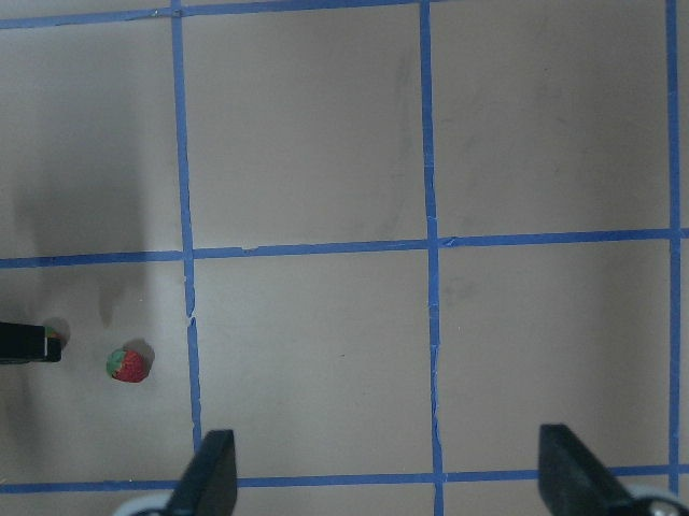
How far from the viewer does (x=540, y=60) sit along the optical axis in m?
0.477

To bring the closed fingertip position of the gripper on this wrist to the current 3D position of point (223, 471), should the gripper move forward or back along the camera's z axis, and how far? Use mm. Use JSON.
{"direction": "back", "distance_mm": 29}

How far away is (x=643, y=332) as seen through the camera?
1.603 feet

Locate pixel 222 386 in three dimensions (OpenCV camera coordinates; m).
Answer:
(-0.124, 0.128, 0.502)

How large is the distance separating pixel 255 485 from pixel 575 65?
20.49 inches

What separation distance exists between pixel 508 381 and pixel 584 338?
0.278 ft

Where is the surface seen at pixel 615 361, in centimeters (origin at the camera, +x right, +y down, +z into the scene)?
(26.5, 10.1, 49.1)

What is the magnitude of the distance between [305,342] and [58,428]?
0.269 meters

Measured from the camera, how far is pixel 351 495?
1.655ft

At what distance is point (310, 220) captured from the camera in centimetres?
49.1

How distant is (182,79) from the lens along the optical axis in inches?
19.17

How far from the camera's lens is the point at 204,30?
48.3 cm

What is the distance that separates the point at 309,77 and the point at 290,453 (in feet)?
1.224

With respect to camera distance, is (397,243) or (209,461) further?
(397,243)

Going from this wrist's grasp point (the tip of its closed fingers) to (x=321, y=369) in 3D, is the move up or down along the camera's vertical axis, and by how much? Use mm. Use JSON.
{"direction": "down", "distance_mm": 52}

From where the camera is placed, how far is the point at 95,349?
1.652 ft

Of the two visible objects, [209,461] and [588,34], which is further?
[588,34]

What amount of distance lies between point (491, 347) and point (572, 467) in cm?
38.3

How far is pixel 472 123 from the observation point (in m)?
0.482

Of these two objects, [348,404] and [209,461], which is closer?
[209,461]

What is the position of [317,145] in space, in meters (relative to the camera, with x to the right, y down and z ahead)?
(-0.028, -0.111, 0.487)

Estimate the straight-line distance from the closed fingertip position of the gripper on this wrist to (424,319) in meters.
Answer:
0.340

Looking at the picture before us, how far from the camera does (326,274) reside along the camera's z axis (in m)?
0.494

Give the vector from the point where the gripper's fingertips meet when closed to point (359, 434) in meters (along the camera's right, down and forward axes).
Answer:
(0.001, 0.118, 0.341)

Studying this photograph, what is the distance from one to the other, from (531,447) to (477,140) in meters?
0.309
